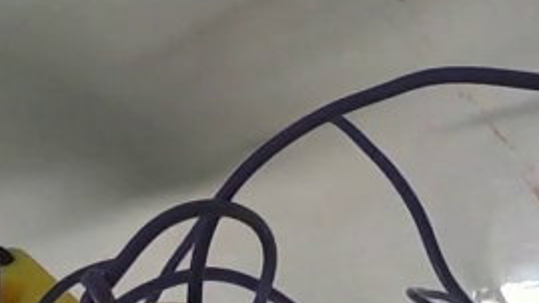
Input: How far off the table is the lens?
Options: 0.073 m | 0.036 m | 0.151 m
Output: 0.151 m
